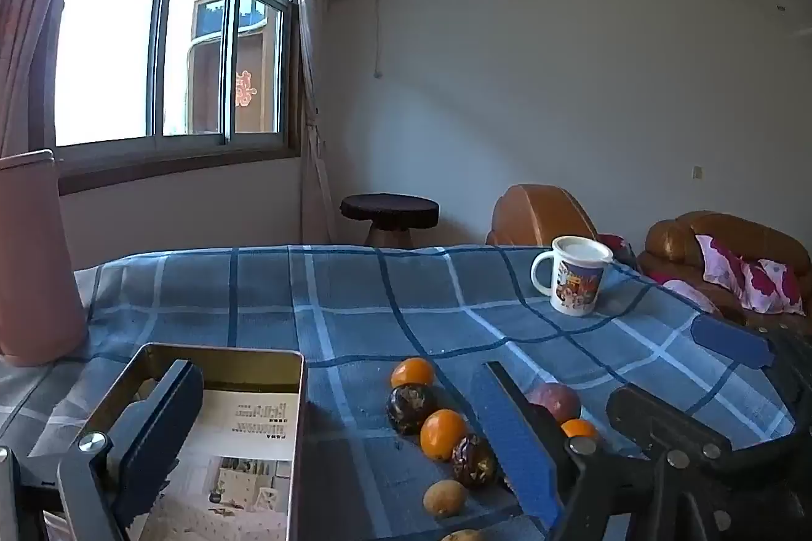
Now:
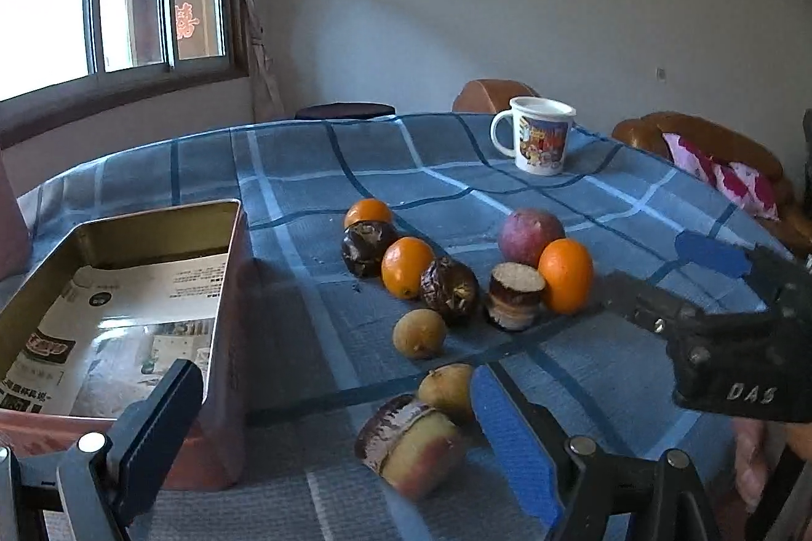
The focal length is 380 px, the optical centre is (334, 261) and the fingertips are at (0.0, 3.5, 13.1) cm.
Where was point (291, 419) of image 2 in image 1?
out of view
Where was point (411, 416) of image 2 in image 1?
out of view
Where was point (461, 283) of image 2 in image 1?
[484, 459]
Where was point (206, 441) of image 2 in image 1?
out of view
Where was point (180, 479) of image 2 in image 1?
out of view
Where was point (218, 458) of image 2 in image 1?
out of view
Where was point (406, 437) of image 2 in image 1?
out of view
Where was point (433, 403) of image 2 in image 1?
out of view
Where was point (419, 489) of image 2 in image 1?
out of view
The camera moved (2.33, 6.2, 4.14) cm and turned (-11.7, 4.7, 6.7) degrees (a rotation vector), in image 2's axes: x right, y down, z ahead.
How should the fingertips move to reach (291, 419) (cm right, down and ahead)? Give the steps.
In image 1: out of view, so can't triangulate
Depth ≈ 16.0 cm
Right of the camera ≈ -2.0 cm
Down from the camera ≈ 7.2 cm
Offset = (right, down, depth) - fingertips = (-2.0, 7.2, 16.0) - (0.0, 3.5, 13.1) = (-2.0, 3.7, 2.9) cm
Is that point where the fingertips would close? no
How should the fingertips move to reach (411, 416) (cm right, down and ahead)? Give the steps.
In image 1: out of view, so can't triangulate
Depth ≈ 12.5 cm
Right of the camera ≈ 2.7 cm
Down from the camera ≈ 5.5 cm
Offset = (right, down, depth) - fingertips = (2.7, 5.5, 12.5) - (0.0, 3.5, 13.1) = (2.7, 2.0, -0.6) cm
Is that point where the fingertips would close? maybe
